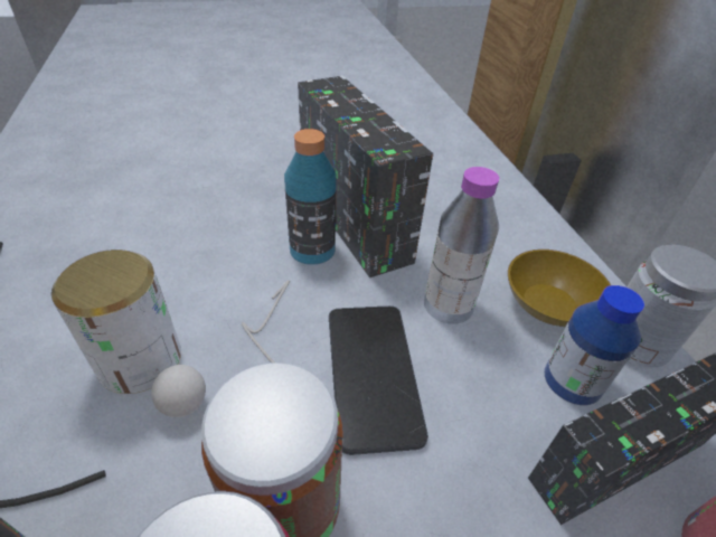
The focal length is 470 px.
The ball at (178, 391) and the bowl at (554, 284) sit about 406 mm from each other.
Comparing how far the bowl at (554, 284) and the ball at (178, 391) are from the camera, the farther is the bowl.
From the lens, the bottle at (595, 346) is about 376 mm away.
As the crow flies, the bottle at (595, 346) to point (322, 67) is 840 mm.
